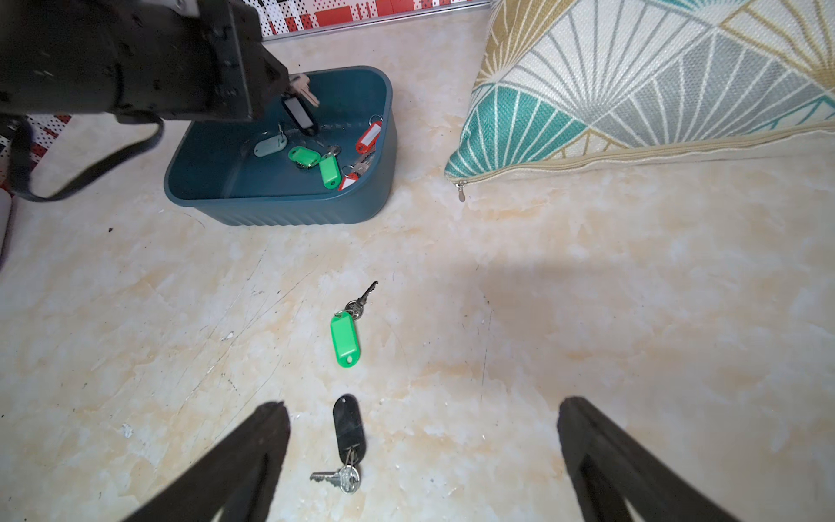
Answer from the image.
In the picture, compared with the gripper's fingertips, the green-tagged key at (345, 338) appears higher.
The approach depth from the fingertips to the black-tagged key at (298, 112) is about 291 mm.
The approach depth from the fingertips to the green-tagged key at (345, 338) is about 148 mm.
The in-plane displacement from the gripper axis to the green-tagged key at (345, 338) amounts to 71 mm to the left and 96 mm down.
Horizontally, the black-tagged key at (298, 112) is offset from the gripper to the left.
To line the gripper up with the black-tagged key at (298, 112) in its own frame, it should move 137 mm to the left and 77 mm up.
